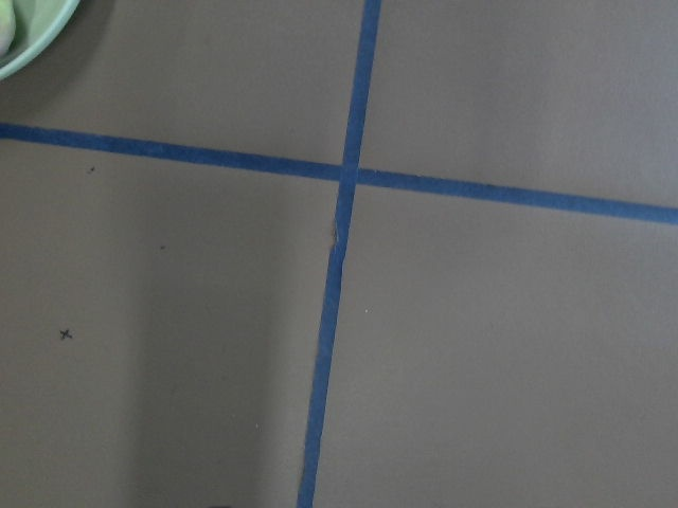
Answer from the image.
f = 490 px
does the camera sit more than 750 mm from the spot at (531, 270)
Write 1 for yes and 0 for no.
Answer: 0
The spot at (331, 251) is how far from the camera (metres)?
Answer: 0.308 m
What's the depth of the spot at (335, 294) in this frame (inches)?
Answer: 12.2 in
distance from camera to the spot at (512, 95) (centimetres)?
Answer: 29.9 cm
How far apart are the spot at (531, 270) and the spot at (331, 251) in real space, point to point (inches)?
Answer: 5.0 in
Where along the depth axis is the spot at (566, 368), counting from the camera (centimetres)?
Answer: 31.1 cm
